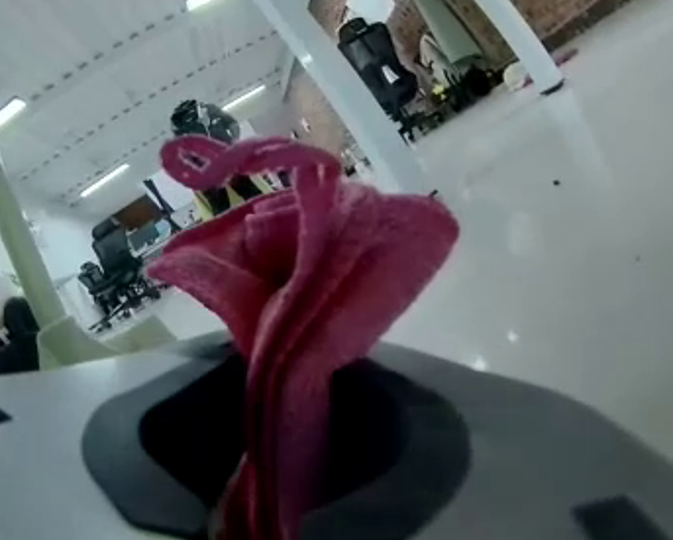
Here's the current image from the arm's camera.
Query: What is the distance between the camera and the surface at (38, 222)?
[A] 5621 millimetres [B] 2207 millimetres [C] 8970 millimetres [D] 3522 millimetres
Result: [D]
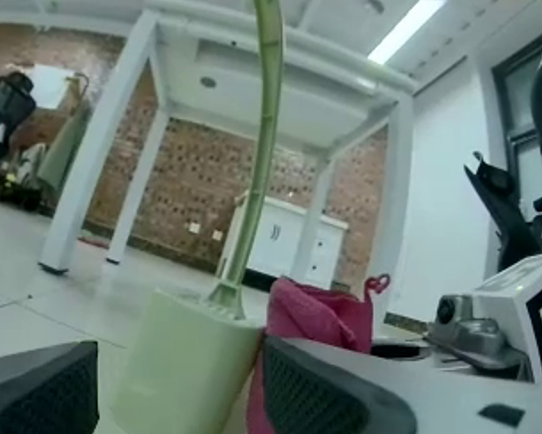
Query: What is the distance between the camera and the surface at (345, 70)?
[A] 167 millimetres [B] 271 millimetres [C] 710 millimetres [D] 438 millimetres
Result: [C]
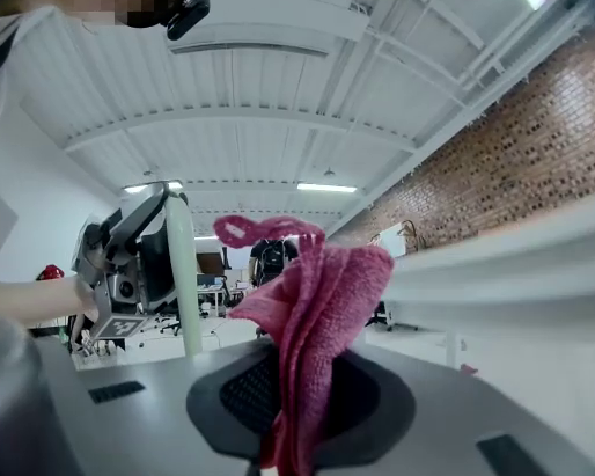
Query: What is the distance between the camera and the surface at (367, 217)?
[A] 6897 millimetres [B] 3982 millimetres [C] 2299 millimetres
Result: [B]
